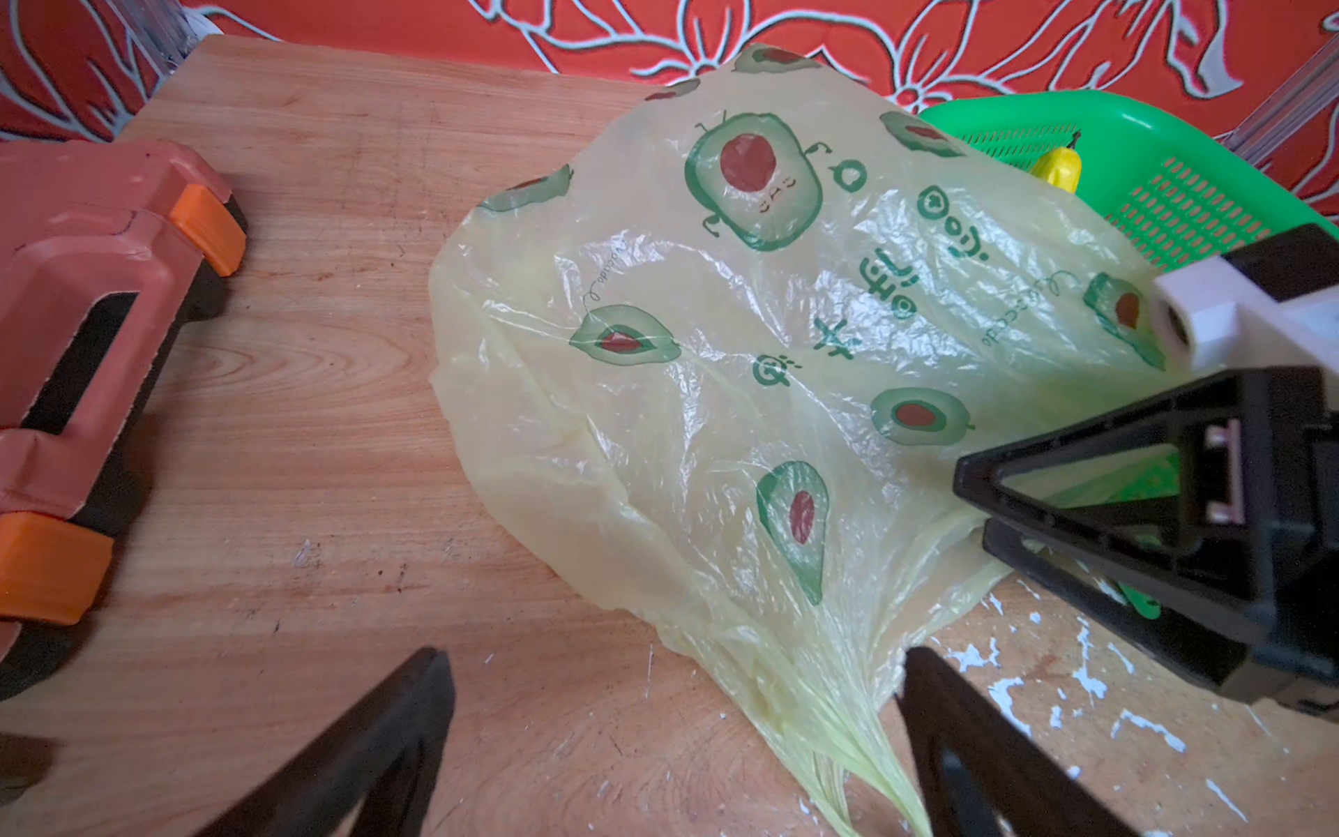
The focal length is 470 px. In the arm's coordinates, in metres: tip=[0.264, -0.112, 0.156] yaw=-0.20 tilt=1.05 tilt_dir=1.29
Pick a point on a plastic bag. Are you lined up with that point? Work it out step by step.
Plastic bag: at (783, 303)
Where the gripper would land, going straight down: (634, 701)
Error right in the picture: about 0.048 m
Error up in the picture: about 0.128 m
Picture right, in the arm's axes = (cos(yaw), sin(yaw)) = (cos(-0.20), sin(-0.20)) = (0.980, -0.199)
Picture up, in the arm's axes = (-sin(yaw), cos(yaw)) = (0.199, 0.980)
Move = error right * picture right + error up * picture up = 0.048 * (0.980, -0.199) + 0.128 * (0.199, 0.980) = (0.073, 0.116) m
Target = tip + move = (0.264, -0.112) + (0.073, 0.116) = (0.337, 0.004) m
Distance to move = sqrt(0.073^2 + 0.116^2) = 0.137 m
Lined up (within 0.02 m)? 0.137 >= 0.02, so no
